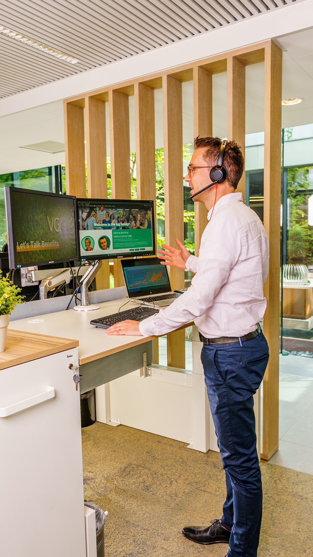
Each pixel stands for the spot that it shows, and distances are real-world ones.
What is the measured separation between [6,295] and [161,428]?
2036mm

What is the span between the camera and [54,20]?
9.28ft

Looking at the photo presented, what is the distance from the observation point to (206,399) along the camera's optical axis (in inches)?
112

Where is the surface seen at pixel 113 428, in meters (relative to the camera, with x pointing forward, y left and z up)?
(3.23, 0.33, -1.15)

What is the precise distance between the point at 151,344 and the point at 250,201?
2.55 meters

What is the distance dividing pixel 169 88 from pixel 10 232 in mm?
1845

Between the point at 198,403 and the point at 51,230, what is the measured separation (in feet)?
4.94

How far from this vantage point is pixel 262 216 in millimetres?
4723

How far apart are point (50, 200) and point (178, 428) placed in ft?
5.92

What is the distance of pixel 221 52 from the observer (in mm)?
2812

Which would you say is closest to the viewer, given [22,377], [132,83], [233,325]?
[22,377]

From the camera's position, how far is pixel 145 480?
2.54 metres

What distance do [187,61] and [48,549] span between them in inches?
116

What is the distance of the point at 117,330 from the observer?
1916 mm

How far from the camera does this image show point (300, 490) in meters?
2.43

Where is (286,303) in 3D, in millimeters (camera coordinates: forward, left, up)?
(4844, -1495, -281)

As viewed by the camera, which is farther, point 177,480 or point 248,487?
point 177,480

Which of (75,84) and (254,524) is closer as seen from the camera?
(254,524)

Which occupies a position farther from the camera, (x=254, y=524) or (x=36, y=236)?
(x=36, y=236)

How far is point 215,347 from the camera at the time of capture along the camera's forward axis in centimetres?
170

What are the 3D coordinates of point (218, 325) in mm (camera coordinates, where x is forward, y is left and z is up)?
(1668, -246, -186)

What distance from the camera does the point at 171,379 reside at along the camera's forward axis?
9.73ft

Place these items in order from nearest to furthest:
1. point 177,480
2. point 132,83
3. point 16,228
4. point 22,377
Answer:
point 22,377
point 16,228
point 177,480
point 132,83
